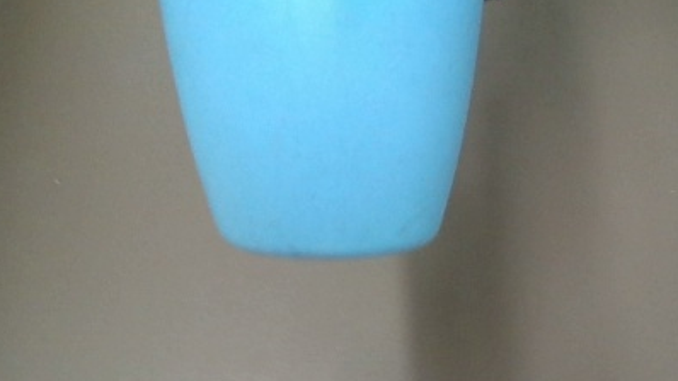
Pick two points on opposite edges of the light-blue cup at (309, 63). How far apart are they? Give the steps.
Actual span ≈ 7.8 cm
Edges: (172, 63), (474, 63)
Span in pixels = 474 - 172 = 302 px
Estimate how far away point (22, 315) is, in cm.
46.2
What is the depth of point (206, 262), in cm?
48.1
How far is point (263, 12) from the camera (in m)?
0.151
